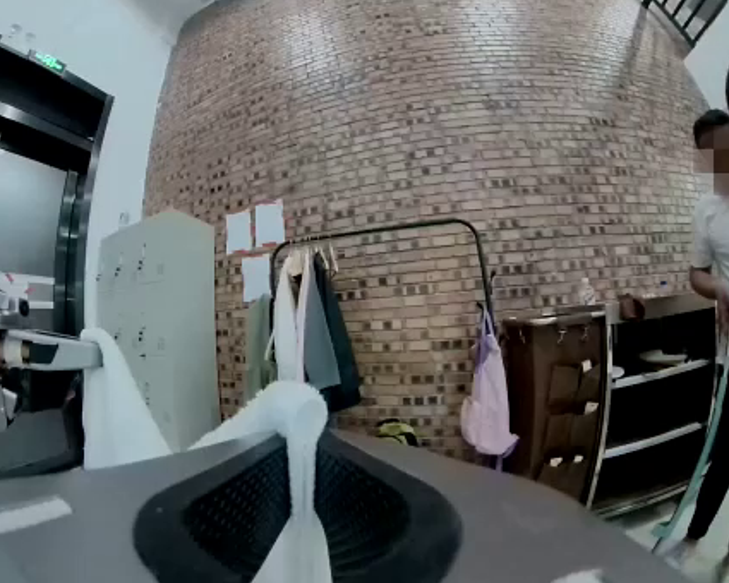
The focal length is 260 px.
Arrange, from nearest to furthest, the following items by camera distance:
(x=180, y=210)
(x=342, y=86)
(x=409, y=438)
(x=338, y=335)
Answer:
(x=338, y=335), (x=409, y=438), (x=342, y=86), (x=180, y=210)

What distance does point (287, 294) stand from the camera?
3.513 feet

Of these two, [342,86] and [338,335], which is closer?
[338,335]

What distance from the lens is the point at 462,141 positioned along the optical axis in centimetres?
145.3

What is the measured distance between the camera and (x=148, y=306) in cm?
122.8

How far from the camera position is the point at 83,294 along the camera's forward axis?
1256 millimetres

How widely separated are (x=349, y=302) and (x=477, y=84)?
5.474 ft

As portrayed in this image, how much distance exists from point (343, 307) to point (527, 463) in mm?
1177

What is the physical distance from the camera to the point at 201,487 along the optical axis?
0.170ft

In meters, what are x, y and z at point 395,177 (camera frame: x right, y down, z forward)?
(0.197, -0.674, 1.501)

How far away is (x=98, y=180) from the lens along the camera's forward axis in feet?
4.585

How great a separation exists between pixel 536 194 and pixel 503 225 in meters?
0.287

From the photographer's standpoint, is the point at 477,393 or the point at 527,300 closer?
the point at 477,393

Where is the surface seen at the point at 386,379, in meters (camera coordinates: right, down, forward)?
(0.134, 0.490, 1.417)

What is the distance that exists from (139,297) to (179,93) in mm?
2356

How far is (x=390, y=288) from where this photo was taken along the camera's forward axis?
1.456 m

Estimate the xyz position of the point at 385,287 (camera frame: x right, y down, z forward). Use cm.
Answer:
(11.5, -2.4, 146.1)

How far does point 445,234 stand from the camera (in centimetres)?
143.4

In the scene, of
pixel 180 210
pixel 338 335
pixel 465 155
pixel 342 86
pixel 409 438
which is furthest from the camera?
pixel 180 210

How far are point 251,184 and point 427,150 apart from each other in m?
1.197

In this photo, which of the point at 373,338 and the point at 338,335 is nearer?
the point at 338,335

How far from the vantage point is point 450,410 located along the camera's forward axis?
53.19 inches

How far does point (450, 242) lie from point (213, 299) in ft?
5.169
